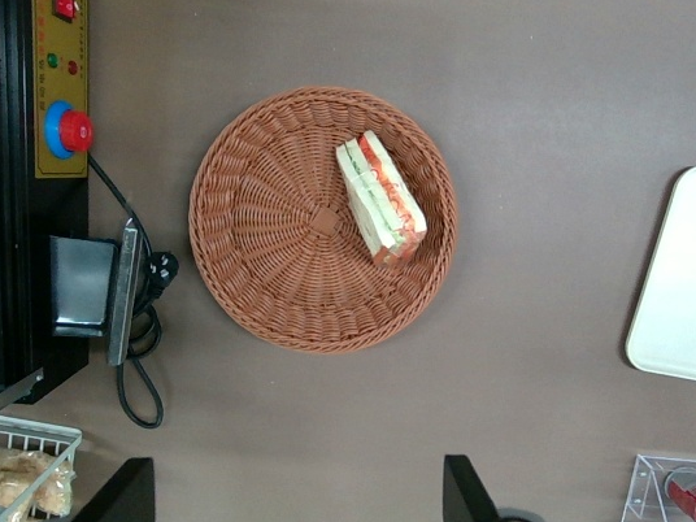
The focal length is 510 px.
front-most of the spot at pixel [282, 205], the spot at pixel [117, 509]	the spot at pixel [117, 509]
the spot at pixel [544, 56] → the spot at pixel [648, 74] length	4.9 inches
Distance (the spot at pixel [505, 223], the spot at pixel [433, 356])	7.4 inches
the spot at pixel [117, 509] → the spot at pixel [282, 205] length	18.7 inches
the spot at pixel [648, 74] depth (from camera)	22.3 inches
